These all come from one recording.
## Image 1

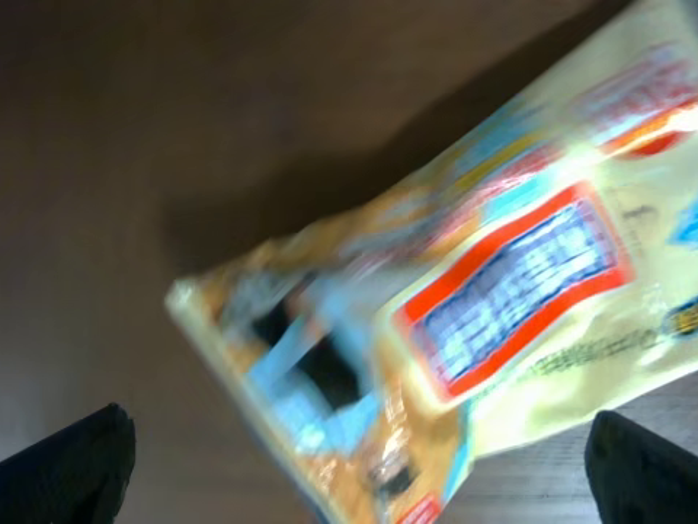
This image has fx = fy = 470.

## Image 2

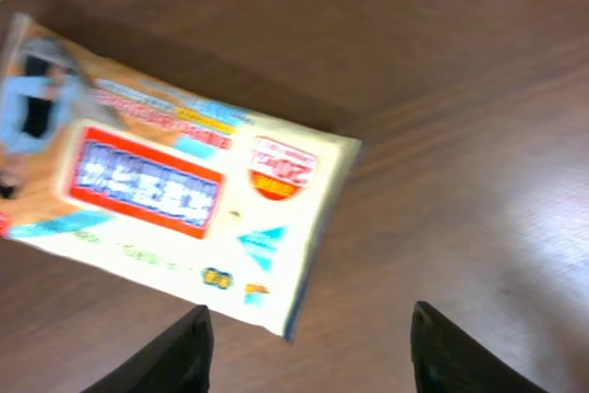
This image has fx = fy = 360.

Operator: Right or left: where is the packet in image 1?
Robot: Right.
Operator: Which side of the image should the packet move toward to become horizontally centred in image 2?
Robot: Right.
